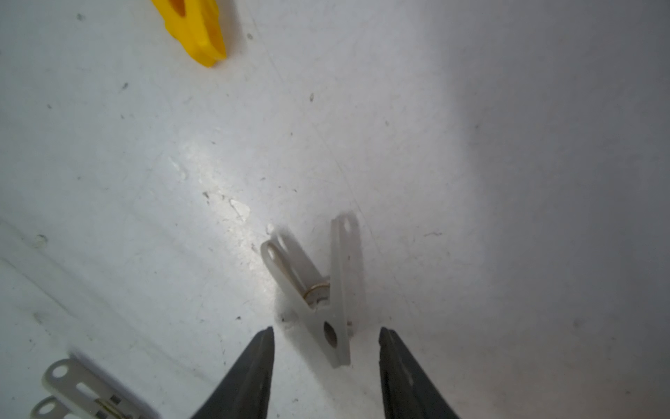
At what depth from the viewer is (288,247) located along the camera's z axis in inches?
3.79

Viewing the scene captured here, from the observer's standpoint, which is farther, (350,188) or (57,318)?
(57,318)

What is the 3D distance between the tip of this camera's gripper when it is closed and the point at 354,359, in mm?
20

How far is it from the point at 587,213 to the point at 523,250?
24 mm

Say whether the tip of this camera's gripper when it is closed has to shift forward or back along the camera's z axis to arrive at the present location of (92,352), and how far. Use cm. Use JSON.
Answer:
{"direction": "forward", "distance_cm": 1.9}

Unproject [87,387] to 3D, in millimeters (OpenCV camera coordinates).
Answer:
(-117, 81, 114)

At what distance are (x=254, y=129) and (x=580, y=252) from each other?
13.1cm

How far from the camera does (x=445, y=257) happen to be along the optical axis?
93 millimetres

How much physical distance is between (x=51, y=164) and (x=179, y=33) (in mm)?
77

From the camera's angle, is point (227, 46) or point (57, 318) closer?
point (227, 46)

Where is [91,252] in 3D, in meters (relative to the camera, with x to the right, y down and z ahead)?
(-0.104, 0.018, 0.103)

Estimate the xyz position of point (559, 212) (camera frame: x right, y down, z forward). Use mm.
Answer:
(87, 1, 87)

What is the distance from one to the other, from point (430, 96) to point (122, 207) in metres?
0.126

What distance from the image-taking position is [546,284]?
9.3 centimetres

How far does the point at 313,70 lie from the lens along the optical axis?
8.1 cm

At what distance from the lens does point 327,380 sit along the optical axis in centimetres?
11.0

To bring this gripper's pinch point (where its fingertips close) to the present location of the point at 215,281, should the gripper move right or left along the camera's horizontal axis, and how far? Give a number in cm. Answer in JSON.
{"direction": "left", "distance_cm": 4.9}

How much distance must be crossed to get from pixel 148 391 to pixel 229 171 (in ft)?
0.378

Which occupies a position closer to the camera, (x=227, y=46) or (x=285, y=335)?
(x=227, y=46)

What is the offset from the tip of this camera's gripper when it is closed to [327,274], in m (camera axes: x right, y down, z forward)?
(-0.001, -0.025, 0.003)

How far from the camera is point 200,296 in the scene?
10.4 centimetres

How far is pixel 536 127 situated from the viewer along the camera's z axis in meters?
0.082

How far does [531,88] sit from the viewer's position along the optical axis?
79mm

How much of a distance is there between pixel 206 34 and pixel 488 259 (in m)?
0.124

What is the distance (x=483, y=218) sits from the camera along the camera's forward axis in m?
0.089
